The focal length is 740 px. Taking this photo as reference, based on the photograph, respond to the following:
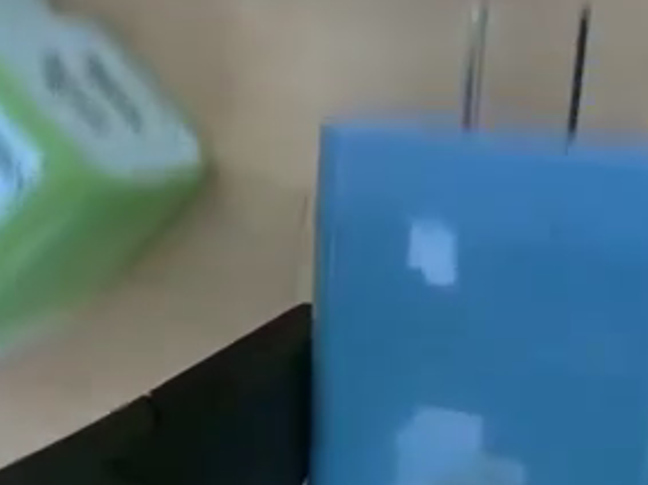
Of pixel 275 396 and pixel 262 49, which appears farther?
pixel 262 49

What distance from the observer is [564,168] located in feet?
0.26

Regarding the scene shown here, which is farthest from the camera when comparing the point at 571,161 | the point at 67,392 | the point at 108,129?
the point at 67,392

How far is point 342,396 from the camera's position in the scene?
9.0cm

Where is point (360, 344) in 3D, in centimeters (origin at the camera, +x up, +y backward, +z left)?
(-1.2, -8.8, -0.5)

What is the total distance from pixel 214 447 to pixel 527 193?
0.04 meters

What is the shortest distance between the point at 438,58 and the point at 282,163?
2.9 centimetres

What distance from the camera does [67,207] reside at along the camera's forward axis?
0.302 ft

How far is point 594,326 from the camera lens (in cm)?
8.0

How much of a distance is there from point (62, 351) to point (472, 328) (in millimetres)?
80

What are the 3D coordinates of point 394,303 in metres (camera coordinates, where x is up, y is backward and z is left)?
(-0.007, -0.086, -0.008)

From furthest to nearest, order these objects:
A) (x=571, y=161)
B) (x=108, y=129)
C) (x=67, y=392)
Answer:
(x=67, y=392) → (x=108, y=129) → (x=571, y=161)

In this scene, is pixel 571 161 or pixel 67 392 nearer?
pixel 571 161

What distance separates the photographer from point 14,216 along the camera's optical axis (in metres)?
0.09

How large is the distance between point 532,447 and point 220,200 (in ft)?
0.20

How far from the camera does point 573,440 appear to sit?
0.08 metres

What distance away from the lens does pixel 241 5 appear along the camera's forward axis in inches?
4.39

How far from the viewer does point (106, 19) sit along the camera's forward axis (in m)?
0.12

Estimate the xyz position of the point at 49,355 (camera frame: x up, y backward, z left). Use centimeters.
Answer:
(-1.9, -13.6, 4.6)

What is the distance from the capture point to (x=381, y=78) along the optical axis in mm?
107

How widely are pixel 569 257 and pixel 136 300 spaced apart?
0.248 ft

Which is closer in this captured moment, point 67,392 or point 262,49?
point 262,49

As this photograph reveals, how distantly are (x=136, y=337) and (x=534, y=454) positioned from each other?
0.07 metres
